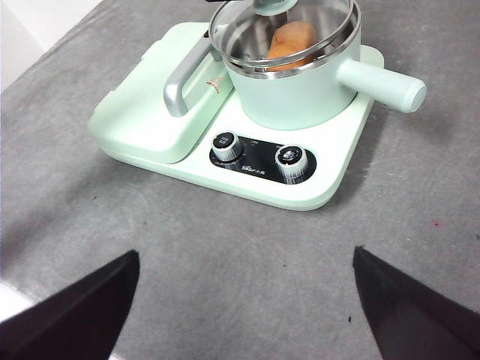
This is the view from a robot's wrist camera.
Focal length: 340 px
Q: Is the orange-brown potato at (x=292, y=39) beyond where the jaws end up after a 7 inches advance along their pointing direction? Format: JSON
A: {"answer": true}
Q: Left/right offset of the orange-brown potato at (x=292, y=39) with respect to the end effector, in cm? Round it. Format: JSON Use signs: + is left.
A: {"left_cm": -5}
